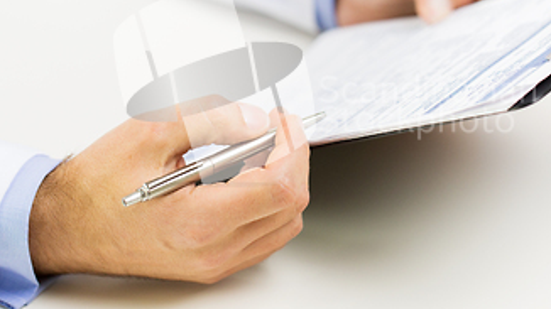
Question: Pixel [524, 144] vs the blue shirt cuff at [14, 242]: is the first one nearer the camera?
Answer: No.

Question: What is the direct line distance between the blue shirt cuff at [14, 242] and the silver pen at [208, 166]? Answer in inches. Tell me briefly.
Answer: Around 5.4 inches.

Question: Tell me the distance from the camera to the silver pen at [208, 166]. Answer in inches. Tell me briefly.
Answer: Around 24.1 inches.

Question: how far between pixel [392, 235] and pixel [524, 144]
Answer in inches. Tell me briefly.
Answer: roughly 5.9 inches

Question: distance camera pixel [174, 225]
Answer in inches. Answer in a sentence.
Answer: It's about 24.4 inches away.

Question: From this vantage point, how far off is pixel [359, 203]? Answer in inches. Answer in a sentence.
Answer: Its depth is about 27.9 inches.

Question: dist pixel [359, 203] to pixel [174, 225]? Answer in inches. Tell me briefly.
Answer: About 5.7 inches, straight-line.

Question: Find the depth of pixel [392, 235]. Answer in inches. Tell me briefly.
Answer: Estimated at 26.6 inches.

